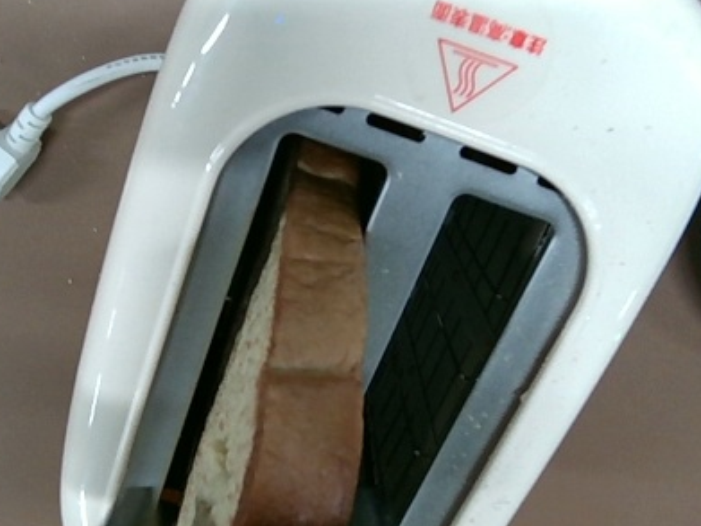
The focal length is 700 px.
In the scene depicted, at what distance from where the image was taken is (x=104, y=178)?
31.5 centimetres

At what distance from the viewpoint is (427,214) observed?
16.3 centimetres

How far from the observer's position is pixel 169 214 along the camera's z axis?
0.16 m

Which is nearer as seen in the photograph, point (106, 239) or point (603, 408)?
point (106, 239)

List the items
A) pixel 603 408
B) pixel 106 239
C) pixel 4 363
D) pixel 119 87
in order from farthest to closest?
pixel 603 408 > pixel 4 363 > pixel 106 239 > pixel 119 87

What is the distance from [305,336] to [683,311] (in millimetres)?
285

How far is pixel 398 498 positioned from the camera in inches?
7.95

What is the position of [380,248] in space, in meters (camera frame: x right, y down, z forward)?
(0.007, -0.003, 0.165)

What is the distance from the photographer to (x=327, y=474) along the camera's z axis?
0.376 ft

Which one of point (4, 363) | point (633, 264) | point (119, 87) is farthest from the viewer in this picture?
point (4, 363)

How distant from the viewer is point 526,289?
171 millimetres

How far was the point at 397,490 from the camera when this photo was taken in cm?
20.3

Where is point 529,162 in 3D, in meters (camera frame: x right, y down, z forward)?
(0.039, -0.022, 0.154)

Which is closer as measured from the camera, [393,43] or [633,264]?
[393,43]

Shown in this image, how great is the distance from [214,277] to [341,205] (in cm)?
3.5

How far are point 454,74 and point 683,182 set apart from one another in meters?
0.06

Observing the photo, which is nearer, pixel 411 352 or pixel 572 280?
pixel 572 280

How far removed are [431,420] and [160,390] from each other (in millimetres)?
74

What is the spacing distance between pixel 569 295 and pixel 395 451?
0.235 feet

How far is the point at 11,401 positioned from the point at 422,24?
1.056 feet

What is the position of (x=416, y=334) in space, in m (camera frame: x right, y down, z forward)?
(0.019, 0.021, 0.203)

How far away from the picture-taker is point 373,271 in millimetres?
168

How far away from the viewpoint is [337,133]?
0.504 ft
